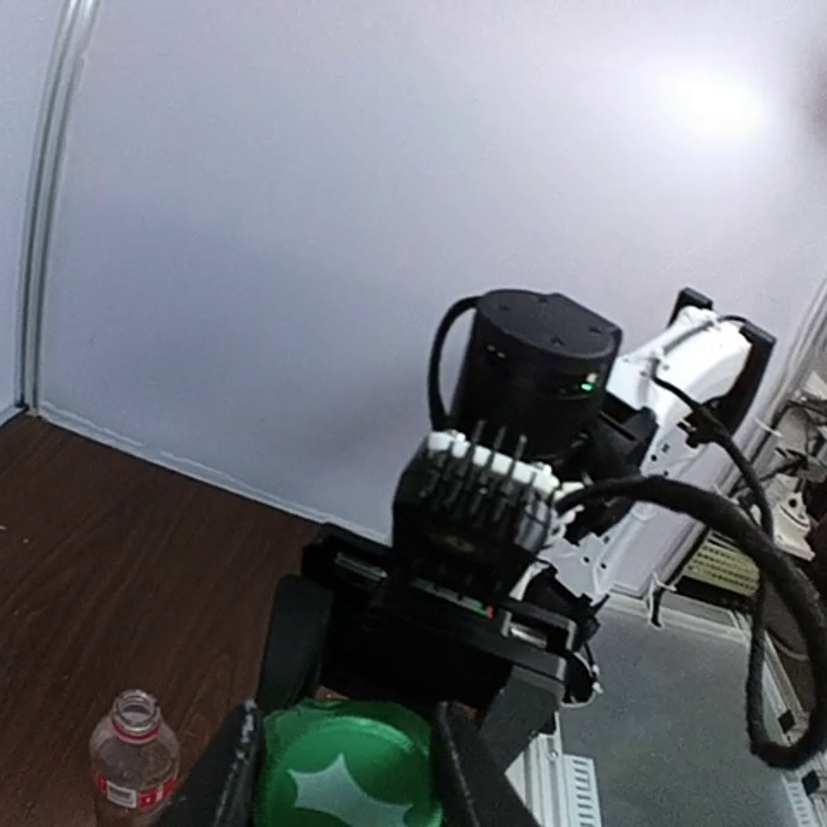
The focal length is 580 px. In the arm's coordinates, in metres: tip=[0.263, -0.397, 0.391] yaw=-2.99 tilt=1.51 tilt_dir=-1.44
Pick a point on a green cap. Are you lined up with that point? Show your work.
Green cap: pixel (347, 765)
Going straight down, the gripper lands at: (347, 731)
Gap right in the picture: about -0.002 m
Gap up in the picture: about -0.013 m
Picture right, in the arm's axes = (cos(yaw), sin(yaw)) = (cos(-2.99), sin(-2.99)) = (-0.989, -0.151)
Picture up, in the arm's axes = (-sin(yaw), cos(yaw)) = (0.151, -0.989)
Move = gap right * picture right + gap up * picture up = -0.002 * (-0.989, -0.151) + (-0.013) * (0.151, -0.989) = (0.000, 0.013) m
Goal = tip + move = (0.263, -0.397) + (0.000, 0.013) = (0.263, -0.384) m
Distance to move = sqrt(0.000^2 + 0.013^2) = 0.013 m
Lined up (within 0.02 m)? 0.013 < 0.02, so yes
